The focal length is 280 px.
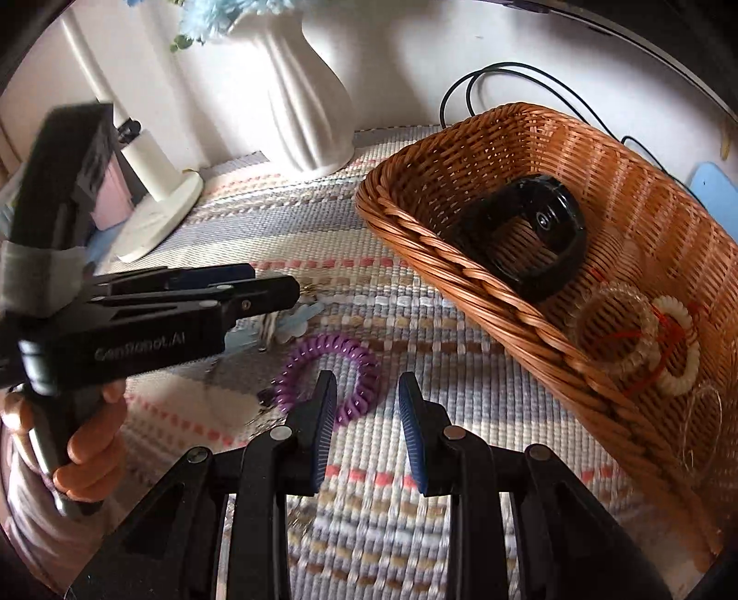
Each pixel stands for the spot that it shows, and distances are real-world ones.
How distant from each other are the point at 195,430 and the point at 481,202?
0.707 ft

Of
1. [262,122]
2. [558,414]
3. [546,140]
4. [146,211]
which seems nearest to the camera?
[558,414]

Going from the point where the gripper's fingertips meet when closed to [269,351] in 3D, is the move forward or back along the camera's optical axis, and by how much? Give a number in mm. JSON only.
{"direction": "forward", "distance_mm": 32}

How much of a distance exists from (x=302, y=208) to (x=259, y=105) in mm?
101

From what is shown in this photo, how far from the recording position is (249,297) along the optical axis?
4.97 inches

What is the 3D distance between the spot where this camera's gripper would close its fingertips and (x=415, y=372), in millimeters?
25

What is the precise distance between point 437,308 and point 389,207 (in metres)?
0.068

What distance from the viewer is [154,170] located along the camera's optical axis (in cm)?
26.1

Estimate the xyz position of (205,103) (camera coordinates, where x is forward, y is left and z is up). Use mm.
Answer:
(254, 214, 269)

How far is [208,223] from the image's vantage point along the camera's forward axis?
0.251 metres

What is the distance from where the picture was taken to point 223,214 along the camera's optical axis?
251mm

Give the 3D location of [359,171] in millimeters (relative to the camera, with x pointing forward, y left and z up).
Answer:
(239, 8, 124)

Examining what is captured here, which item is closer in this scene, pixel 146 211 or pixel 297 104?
pixel 297 104

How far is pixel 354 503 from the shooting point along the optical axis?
0.361 ft

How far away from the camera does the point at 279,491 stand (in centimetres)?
5.8

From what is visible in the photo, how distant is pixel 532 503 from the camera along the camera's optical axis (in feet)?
0.164

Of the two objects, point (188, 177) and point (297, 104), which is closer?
point (297, 104)

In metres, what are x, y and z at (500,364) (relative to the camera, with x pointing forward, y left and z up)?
(0.130, -0.067, -0.029)

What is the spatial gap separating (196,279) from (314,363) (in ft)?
0.304

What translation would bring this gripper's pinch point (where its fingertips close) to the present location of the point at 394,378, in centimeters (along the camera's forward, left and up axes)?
(1.0, -1.2, 0.1)

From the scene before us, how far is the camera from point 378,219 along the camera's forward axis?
10.7 cm

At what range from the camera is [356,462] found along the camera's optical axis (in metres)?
0.121

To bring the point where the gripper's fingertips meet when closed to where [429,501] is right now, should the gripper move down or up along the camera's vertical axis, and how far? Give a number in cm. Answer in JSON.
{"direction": "down", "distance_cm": 5.1}

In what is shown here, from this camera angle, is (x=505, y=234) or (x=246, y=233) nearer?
(x=505, y=234)

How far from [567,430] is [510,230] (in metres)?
0.117

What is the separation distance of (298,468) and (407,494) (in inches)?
2.70

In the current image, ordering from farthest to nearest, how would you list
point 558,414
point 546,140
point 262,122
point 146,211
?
point 146,211 → point 262,122 → point 546,140 → point 558,414
